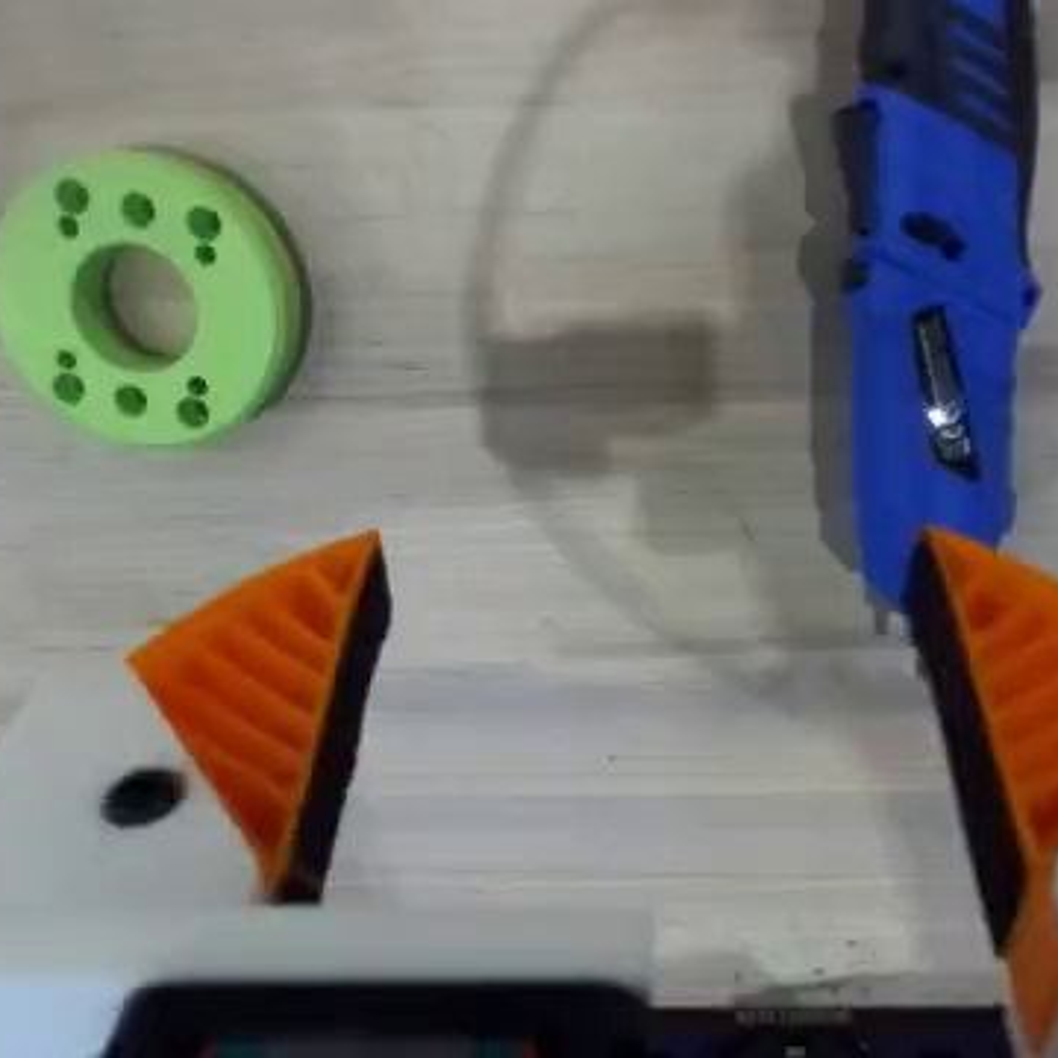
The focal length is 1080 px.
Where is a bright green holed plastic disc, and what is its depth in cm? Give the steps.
Pixel: (130, 201)
Endpoints: (149, 151), (149, 442)
Size in pixels = 442 - 151 = 291 px
Actual size ≈ 8.6 cm
Depth = focal length * actual size / size in pixels = 1080 * 8.6 / 291 = 31.9 cm
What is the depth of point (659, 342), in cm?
33.9
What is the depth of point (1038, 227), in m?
0.324
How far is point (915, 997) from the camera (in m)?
0.419
